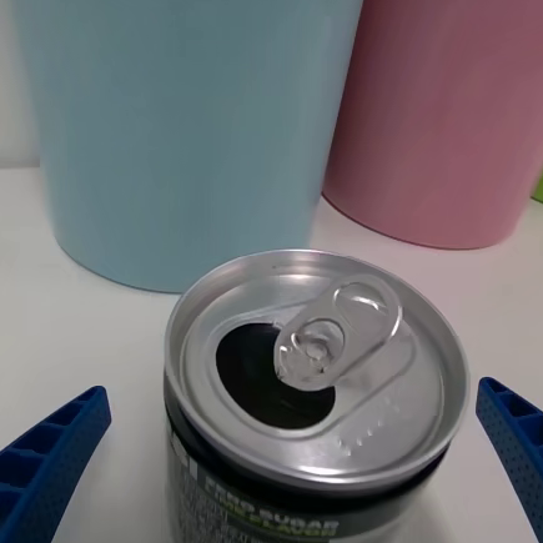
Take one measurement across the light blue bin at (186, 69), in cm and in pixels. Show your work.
Real size ≈ 13.4 cm
Edge pixels: (28, 73), (345, 73)
Apparent size = 345 - 28 = 317 px
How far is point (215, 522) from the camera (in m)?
0.080
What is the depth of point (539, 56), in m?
0.239
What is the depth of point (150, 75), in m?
0.178
